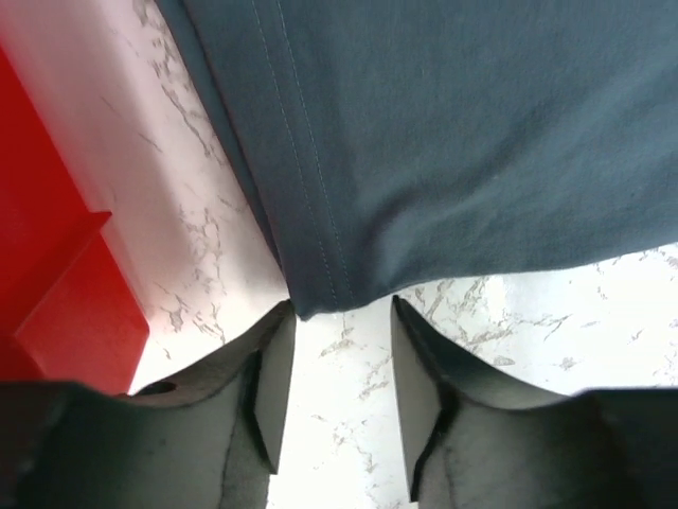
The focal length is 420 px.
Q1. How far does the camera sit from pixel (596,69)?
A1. The depth is 11.6 centimeters.

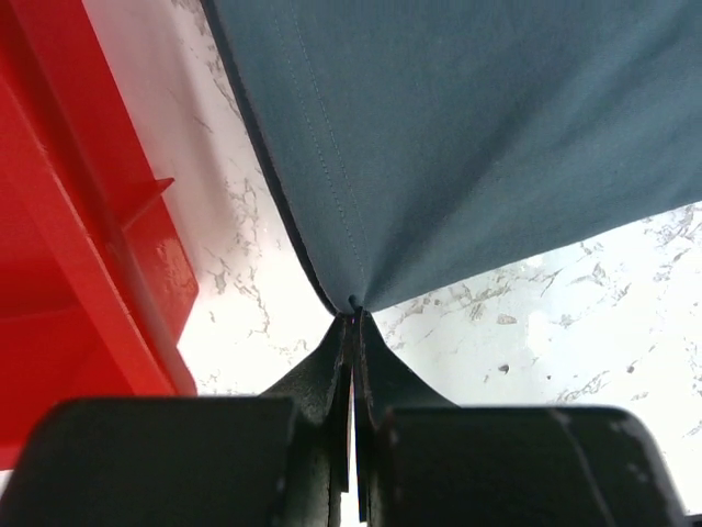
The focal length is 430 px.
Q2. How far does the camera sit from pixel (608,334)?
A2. The depth is 22.5 centimeters.

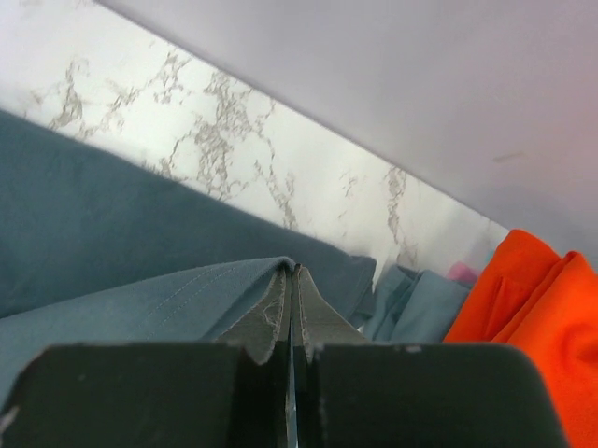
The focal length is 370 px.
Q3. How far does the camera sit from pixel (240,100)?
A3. The depth is 29.3 centimeters.

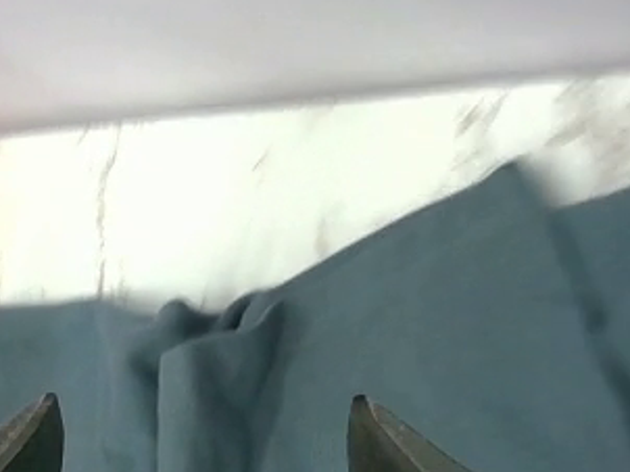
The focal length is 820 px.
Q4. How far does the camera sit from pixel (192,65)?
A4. The depth is 36.0 centimeters.

